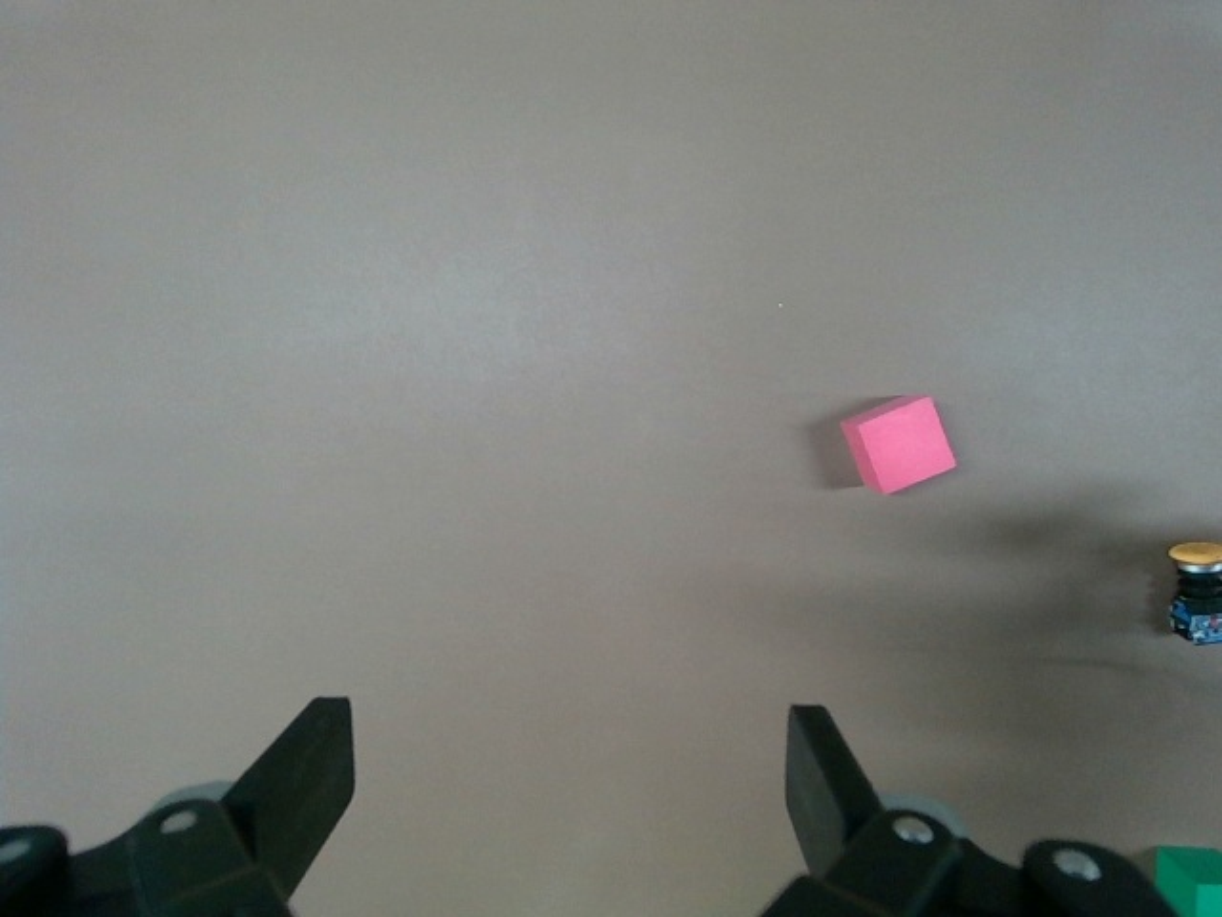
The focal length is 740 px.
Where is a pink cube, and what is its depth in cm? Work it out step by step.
Location: (898, 440)
Edge pixels: (856, 460), (942, 427)
Apparent size = √((942 − 856)² + (460 − 427)²) = 92 px
True size ≈ 6.7 cm
Depth = focal length × true size / apparent size = 740 × 6.7 / 92 = 53.9 cm
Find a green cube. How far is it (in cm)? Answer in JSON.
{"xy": [1186, 870], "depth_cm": 61.9}
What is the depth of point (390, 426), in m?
0.663
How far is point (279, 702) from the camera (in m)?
0.700
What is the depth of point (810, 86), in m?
0.602
